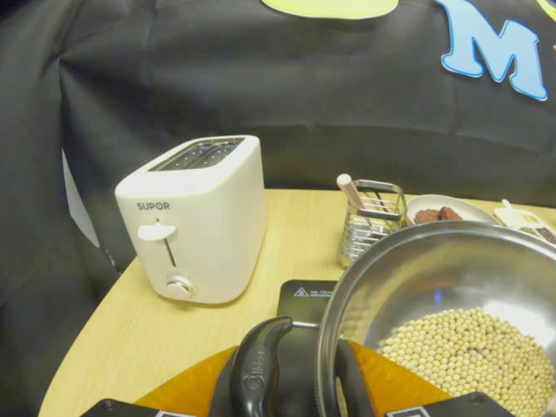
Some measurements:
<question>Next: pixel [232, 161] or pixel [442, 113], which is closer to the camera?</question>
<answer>Pixel [232, 161]</answer>
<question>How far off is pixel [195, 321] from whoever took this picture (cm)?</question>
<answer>27.4 centimetres</answer>
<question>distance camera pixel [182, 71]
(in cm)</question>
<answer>48.3 centimetres</answer>
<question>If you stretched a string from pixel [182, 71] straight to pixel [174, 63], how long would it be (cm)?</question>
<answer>3.4 centimetres</answer>
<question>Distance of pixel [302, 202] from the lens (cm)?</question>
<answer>56.0 centimetres</answer>
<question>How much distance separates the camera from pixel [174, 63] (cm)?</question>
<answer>47.2 centimetres</answer>
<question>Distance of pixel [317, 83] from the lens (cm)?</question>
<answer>49.1 centimetres</answer>
